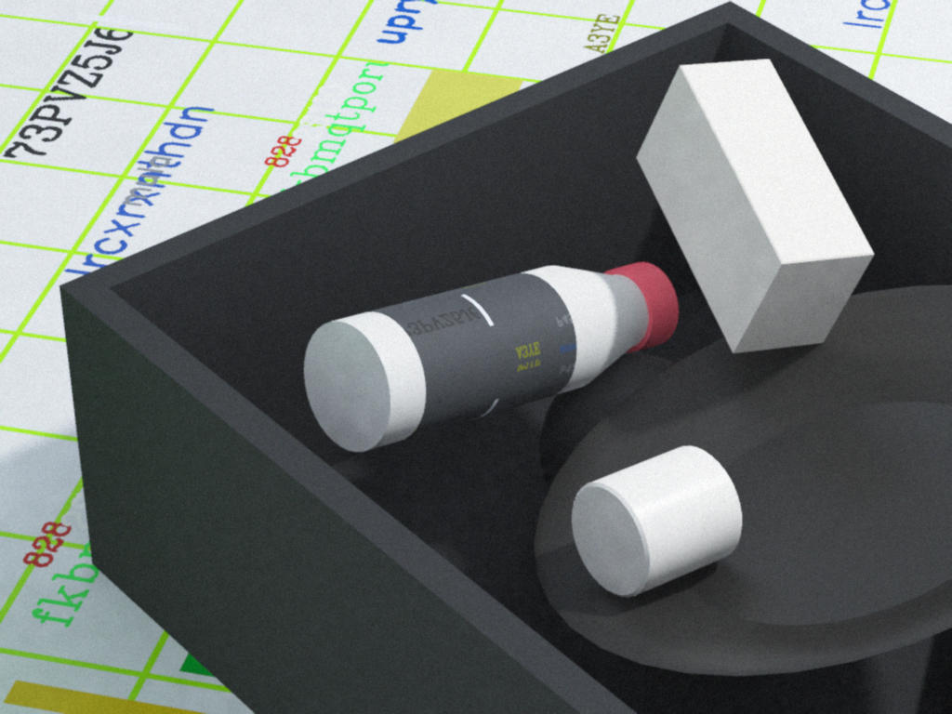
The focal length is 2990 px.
- Straight-line distance, the spot at pixel (488, 681) to the bottle at (480, 350)? Report lengths in mm. Roughly is fine.
- 155 mm
- What's the depth of the bottle at (480, 350) in this frame? Report lengths in mm. Roughly is fine.
- 978 mm
- How far into the scene is the block at (753, 205), counting from the camera? Report lengths in mm. Roughly is fine.
- 986 mm
- What depth would a depth sensor at the camera report for the cylinder at (656, 521)? Report lengths in mm. Roughly is fine.
- 922 mm
